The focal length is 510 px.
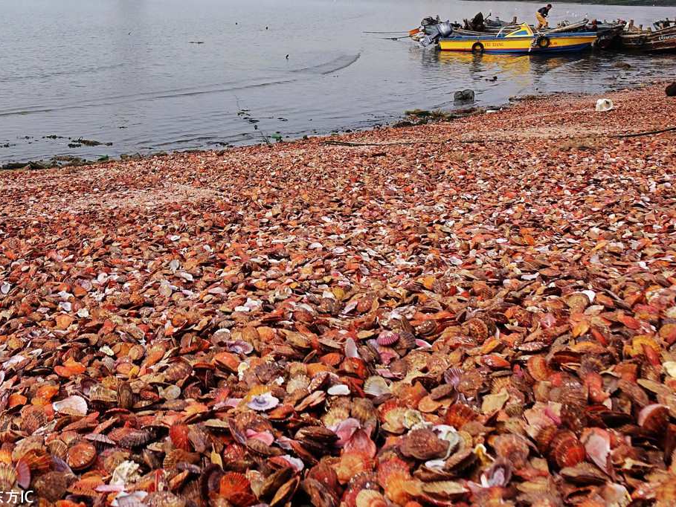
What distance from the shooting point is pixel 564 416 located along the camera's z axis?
8.27ft

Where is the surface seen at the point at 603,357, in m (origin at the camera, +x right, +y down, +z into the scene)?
(1.58, 0.62, 3.00)

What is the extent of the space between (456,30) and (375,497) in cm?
5990

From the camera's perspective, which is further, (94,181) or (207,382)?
(94,181)

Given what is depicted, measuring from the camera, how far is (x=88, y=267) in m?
6.54

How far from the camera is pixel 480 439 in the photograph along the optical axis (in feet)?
8.10

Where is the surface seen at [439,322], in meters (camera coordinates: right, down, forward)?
(0.80, 0.54, 3.97)

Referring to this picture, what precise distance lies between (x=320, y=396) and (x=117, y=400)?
1.30 m

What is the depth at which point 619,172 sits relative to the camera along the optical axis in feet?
30.7

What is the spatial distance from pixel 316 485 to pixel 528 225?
5.73m

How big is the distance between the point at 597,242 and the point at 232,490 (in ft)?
17.4

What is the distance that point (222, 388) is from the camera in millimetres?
3316

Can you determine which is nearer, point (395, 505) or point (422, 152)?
point (395, 505)

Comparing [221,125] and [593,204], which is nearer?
[593,204]

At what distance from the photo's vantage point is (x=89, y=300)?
5511mm

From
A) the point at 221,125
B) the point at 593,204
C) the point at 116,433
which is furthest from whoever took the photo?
the point at 221,125

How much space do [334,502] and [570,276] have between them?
10.7 feet

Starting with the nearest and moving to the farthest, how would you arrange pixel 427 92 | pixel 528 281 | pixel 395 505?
1. pixel 395 505
2. pixel 528 281
3. pixel 427 92

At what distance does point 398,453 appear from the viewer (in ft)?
8.10

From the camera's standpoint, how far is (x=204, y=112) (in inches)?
1137

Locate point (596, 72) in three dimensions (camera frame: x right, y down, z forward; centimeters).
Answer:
(2054, -1441, 4012)

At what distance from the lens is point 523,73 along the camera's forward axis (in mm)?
41168

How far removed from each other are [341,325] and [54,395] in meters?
2.11
